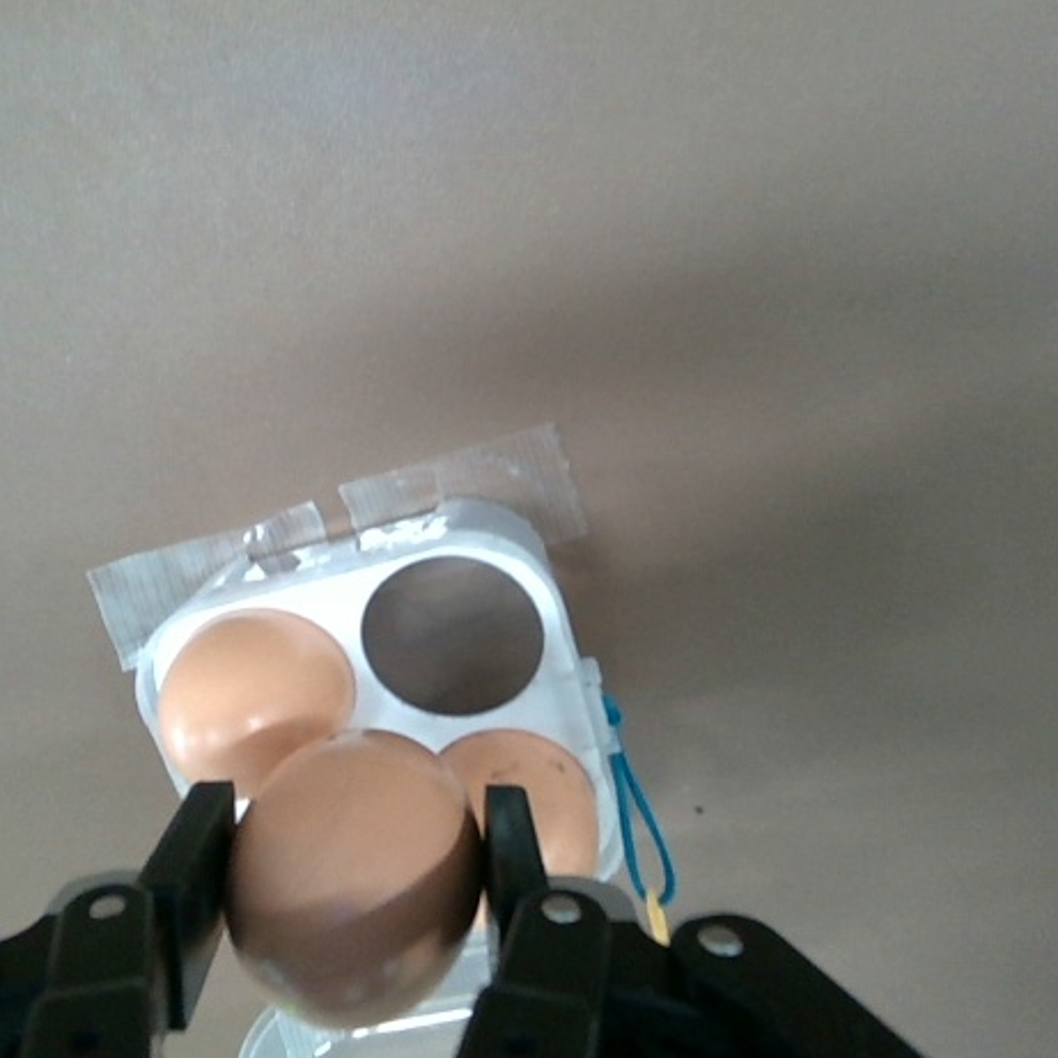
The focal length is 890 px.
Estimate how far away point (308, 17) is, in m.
0.20
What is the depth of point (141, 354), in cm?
22.1
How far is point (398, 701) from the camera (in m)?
0.21
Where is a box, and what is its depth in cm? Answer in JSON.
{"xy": [370, 623], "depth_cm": 20.7}
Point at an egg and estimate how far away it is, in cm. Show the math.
Location: (352, 870)
Edges: (289, 1006), (420, 743)
Apparent size = sqrt((420 - 289)^2 + (1006 - 743)^2) = 294 px
True size ≈ 4.6 cm
Depth = focal length * true size / apparent size = 890 * 4.6 / 294 = 13.9 cm
